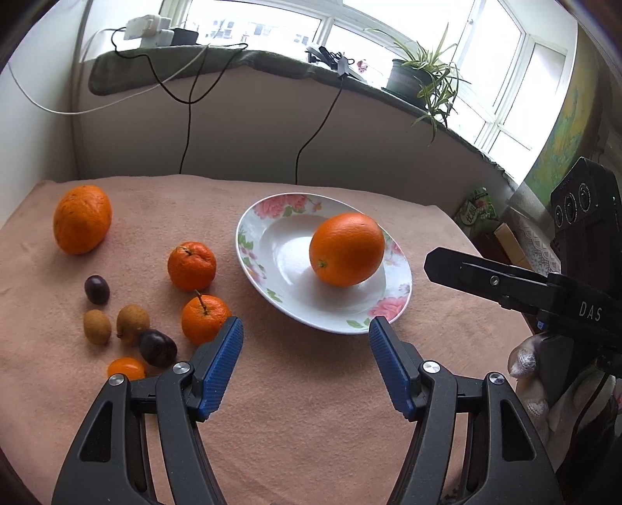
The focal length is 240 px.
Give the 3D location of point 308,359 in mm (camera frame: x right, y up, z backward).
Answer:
(2, -76, -170)

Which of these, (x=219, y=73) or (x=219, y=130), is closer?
(x=219, y=73)

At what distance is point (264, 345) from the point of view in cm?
17.0

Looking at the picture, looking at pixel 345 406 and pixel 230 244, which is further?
pixel 230 244

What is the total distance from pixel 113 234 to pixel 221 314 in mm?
162

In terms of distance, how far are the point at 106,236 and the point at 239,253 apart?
6.15 inches

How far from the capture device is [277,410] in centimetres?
13.5

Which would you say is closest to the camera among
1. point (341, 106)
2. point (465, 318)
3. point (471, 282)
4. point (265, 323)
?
point (471, 282)

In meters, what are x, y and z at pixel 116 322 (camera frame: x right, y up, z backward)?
(-0.134, -0.045, -0.125)

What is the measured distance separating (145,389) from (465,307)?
345 millimetres

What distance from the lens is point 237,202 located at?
282 mm

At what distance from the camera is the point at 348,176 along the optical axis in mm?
540

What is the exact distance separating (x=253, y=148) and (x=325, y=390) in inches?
16.72

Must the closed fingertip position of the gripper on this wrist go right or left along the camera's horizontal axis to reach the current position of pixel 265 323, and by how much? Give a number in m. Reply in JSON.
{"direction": "left", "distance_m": 0.033}

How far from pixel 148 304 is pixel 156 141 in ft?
1.145

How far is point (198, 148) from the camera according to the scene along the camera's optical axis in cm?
38.3

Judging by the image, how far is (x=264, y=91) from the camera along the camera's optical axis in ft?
1.138

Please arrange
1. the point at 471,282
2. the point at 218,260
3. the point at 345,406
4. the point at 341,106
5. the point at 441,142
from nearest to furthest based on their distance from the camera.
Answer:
the point at 471,282 < the point at 345,406 < the point at 218,260 < the point at 341,106 < the point at 441,142

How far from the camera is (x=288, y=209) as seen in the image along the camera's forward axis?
0.865ft

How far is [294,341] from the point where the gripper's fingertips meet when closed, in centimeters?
5.7

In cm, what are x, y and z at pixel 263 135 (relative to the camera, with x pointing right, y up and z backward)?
(-8.1, 23.5, -40.8)

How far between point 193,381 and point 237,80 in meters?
0.436

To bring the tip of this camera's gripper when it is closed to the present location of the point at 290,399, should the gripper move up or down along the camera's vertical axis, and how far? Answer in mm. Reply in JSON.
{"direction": "down", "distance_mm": 62}

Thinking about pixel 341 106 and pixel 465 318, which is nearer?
pixel 465 318

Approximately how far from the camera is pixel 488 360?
21.4cm

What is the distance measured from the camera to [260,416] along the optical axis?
12.9 cm

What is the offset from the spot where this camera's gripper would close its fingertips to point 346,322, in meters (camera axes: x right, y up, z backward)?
(0.031, -0.015, -0.050)
